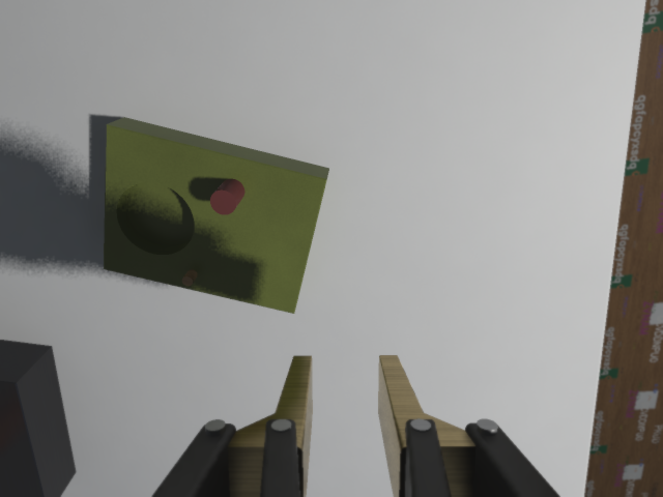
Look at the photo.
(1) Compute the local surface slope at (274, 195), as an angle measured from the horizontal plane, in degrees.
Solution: approx. 0°
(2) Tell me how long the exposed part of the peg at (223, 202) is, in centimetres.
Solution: approx. 1.5 cm
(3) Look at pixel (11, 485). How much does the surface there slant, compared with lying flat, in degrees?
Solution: approx. 0°
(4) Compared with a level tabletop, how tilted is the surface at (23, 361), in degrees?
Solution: approx. 90°
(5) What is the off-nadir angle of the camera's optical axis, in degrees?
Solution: approx. 26°
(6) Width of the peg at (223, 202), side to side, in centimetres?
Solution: approx. 1.0 cm
